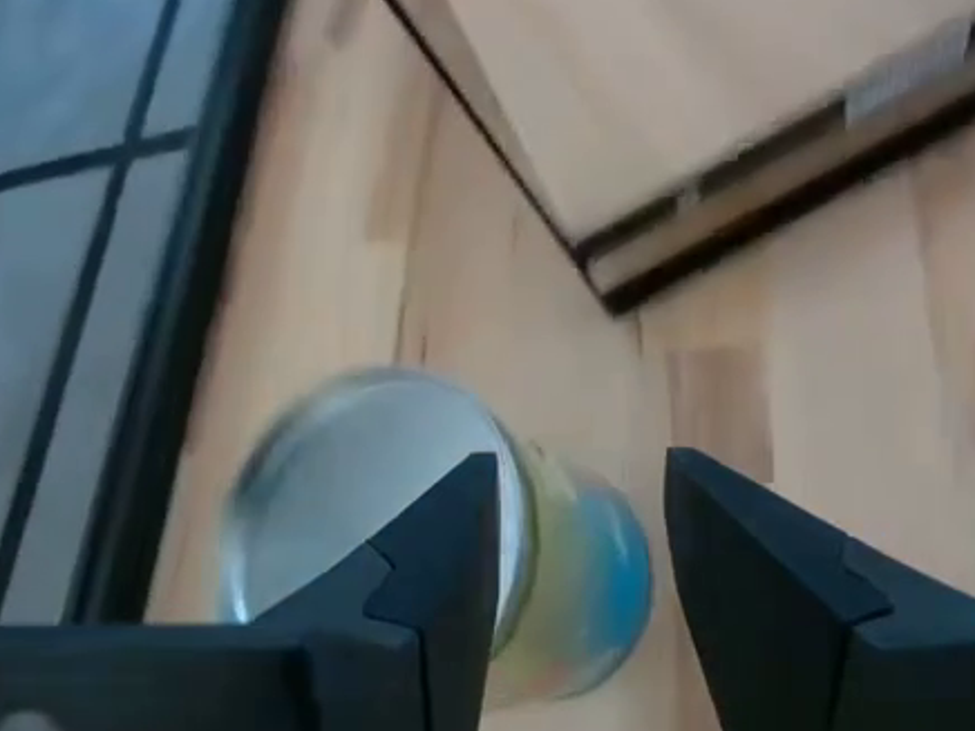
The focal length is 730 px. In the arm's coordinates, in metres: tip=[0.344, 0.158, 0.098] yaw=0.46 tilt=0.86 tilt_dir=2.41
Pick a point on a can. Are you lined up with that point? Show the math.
Can: pixel (374, 437)
Where the gripper would land if it went straight down: (707, 577)
Gap right in the image ≈ -0.046 m
Gap up in the image ≈ 0.017 m
Image right, in the arm's axes = (cos(yaw), sin(yaw)) = (cos(0.46), sin(0.46)) = (0.896, 0.444)
Image up, in the arm's axes = (-sin(yaw), cos(yaw)) = (-0.444, 0.896)
Move = gap right × image right + gap up × image up = -0.046 × (0.896, 0.444) + 0.017 × (-0.444, 0.896) = (-0.049, -0.005) m
Target = tip + move = (0.344, 0.158) + (-0.049, -0.005) = (0.295, 0.153) m
Distance to move = √((-0.049)² + (-0.005)²) = 0.049 m
Lined up (within 0.02 m)? 0.049 ≥ 0.02, so no
